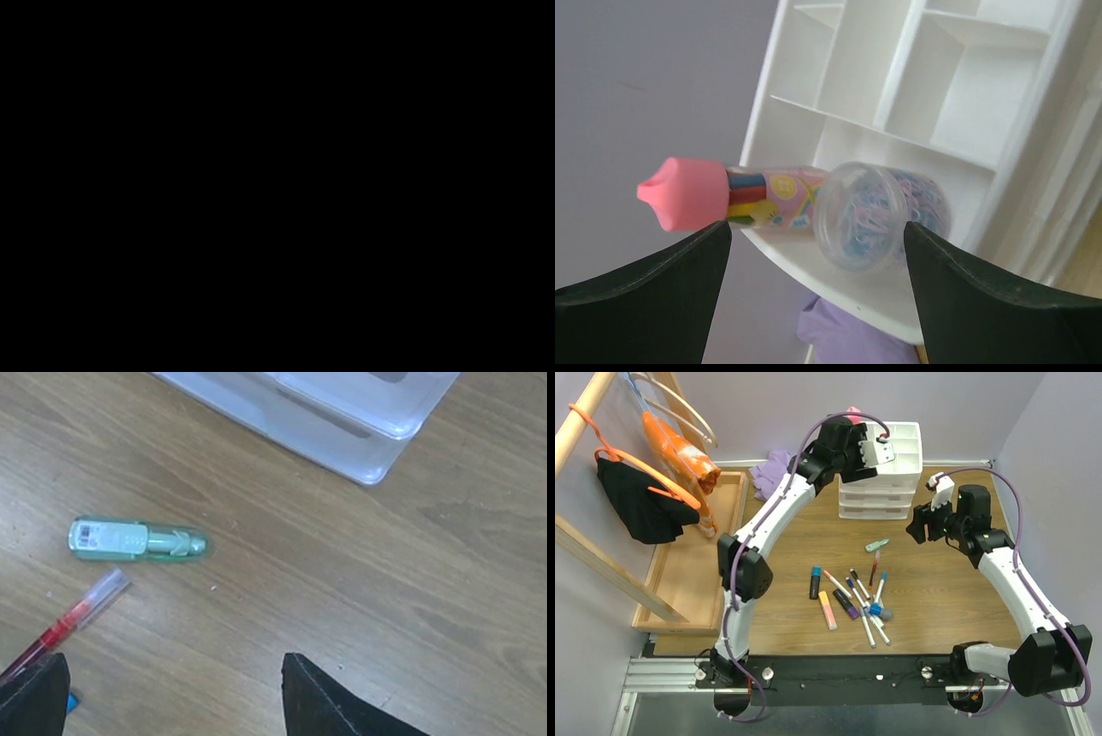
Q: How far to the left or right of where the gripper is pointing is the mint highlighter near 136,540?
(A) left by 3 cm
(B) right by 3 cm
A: (A)
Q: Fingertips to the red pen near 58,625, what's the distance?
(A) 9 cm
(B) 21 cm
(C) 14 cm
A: (B)
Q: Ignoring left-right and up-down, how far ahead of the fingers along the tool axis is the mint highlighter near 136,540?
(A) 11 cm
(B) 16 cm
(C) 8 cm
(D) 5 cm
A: (B)
